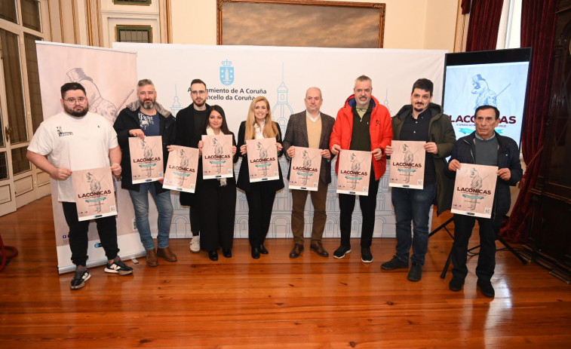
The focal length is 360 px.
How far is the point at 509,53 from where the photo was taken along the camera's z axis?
136 inches

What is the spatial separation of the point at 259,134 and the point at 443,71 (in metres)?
2.09

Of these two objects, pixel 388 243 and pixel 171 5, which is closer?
pixel 388 243

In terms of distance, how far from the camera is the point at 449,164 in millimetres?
2834

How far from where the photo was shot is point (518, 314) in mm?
2598

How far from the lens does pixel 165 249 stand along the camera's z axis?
342cm

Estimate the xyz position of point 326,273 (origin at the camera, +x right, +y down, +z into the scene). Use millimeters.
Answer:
(355, 867, 3162)

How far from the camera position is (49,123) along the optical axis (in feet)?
8.74

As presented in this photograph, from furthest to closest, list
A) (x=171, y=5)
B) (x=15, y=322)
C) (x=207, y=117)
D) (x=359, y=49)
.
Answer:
1. (x=171, y=5)
2. (x=359, y=49)
3. (x=207, y=117)
4. (x=15, y=322)

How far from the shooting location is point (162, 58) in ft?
11.8

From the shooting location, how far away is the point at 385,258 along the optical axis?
3.54m

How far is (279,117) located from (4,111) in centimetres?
396

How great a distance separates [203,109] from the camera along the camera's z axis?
322cm

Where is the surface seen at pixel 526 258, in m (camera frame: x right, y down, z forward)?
(2.34, 0.82, 3.54)

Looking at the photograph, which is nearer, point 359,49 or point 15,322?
point 15,322

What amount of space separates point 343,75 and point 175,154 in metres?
1.89

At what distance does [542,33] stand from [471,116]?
3.64 ft

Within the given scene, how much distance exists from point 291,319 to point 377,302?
70 cm

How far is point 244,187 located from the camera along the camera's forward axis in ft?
11.0

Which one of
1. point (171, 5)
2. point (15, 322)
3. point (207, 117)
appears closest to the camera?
point (15, 322)

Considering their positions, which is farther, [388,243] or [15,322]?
[388,243]

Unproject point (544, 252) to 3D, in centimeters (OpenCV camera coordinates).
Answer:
(244, 74, 342)

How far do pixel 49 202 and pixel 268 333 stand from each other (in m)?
4.92
